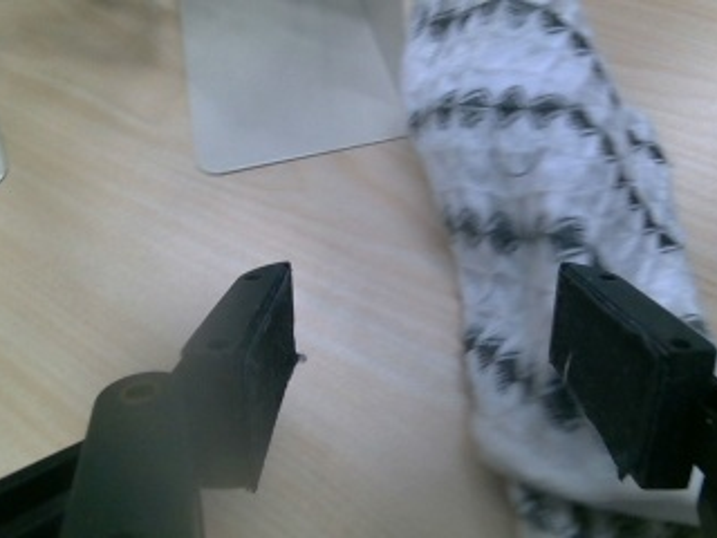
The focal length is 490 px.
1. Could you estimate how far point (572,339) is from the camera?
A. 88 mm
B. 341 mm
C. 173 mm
A
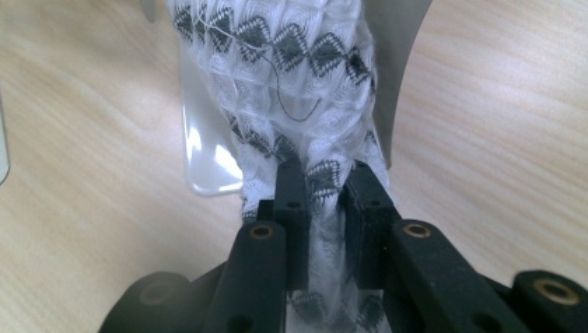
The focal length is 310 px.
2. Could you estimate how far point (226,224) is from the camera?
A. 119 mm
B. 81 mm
A
